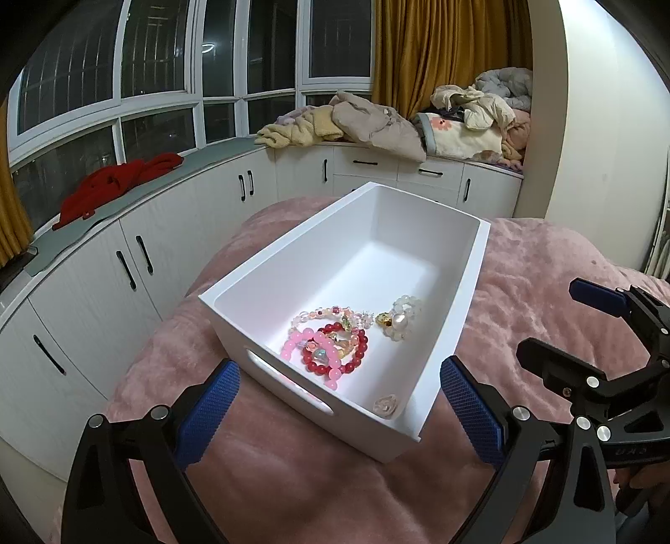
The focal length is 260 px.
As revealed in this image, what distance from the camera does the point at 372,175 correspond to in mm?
1322

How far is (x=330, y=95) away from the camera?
5.080ft

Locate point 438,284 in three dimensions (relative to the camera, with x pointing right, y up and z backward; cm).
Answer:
(14.6, 0.6, -35.2)

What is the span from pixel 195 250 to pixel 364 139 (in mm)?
933

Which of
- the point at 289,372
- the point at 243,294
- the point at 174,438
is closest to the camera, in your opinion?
the point at 174,438

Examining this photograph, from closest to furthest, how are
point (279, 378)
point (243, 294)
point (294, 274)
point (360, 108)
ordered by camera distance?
point (279, 378), point (243, 294), point (294, 274), point (360, 108)

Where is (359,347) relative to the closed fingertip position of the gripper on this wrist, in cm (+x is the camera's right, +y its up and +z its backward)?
(2.4, -2.9, -14.3)

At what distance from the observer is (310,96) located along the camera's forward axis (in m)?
1.58

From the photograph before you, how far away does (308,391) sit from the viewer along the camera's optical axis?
157 mm

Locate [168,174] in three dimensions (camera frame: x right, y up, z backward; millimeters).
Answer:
(-669, 454, -787)

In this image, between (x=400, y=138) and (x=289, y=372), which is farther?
(x=400, y=138)

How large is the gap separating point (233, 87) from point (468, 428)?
2.44 meters

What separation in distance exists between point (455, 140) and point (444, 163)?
14.6cm

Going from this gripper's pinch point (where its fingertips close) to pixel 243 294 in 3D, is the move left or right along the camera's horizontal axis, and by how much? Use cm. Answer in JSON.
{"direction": "left", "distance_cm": 8.2}

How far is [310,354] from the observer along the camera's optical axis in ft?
0.87

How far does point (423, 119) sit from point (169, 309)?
1460 mm

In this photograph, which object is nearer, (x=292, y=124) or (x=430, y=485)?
(x=430, y=485)

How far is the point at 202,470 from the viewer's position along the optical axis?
15.6 cm

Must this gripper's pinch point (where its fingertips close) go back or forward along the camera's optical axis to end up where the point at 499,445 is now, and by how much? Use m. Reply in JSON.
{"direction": "back", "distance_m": 0.074}

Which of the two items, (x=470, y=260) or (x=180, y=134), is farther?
(x=180, y=134)

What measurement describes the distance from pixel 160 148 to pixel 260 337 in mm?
1598

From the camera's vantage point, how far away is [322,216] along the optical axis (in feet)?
0.92

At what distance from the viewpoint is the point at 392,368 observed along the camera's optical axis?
0.841 feet

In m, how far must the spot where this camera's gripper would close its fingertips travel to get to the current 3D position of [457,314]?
0.11

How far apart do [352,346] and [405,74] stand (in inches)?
68.93

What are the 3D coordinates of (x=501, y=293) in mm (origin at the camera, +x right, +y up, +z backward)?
(249, -8, -336)

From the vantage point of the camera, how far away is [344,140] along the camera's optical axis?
122.6cm
